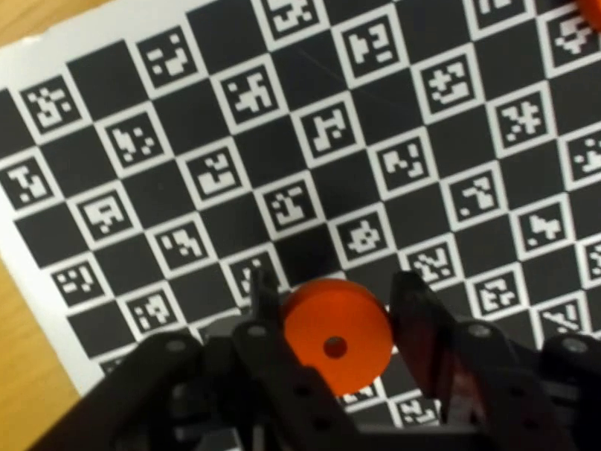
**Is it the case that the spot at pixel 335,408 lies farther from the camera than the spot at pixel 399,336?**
no

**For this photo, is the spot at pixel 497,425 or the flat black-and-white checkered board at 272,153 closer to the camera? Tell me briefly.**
Pretty sure it's the spot at pixel 497,425.

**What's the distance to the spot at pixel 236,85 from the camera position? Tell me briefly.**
I'd estimate 17.2 centimetres.

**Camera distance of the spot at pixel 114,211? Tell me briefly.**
18.0 centimetres from the camera.

